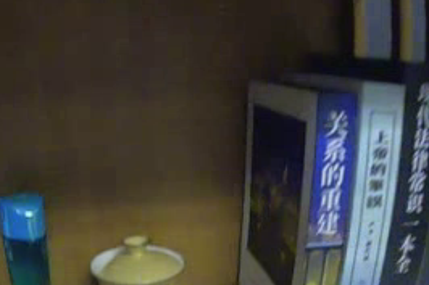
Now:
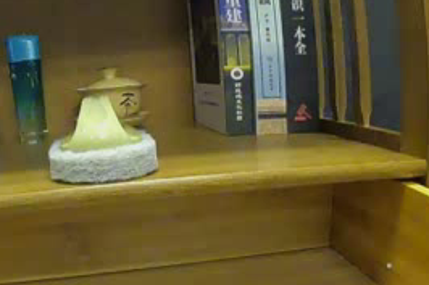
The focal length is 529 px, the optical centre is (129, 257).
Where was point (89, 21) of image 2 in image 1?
[108, 146]
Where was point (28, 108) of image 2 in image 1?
out of view
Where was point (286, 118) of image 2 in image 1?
out of view
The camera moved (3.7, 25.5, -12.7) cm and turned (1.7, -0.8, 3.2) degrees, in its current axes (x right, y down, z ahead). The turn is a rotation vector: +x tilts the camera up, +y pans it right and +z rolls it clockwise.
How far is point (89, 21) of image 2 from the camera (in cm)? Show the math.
Match in image 1: (108, 146)
Lens distortion: too large to triangulate
Depth by eye ~ 62.3 cm
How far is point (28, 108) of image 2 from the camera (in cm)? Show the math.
Match in image 1: out of view, so can't triangulate
Depth by eye ~ 59.8 cm
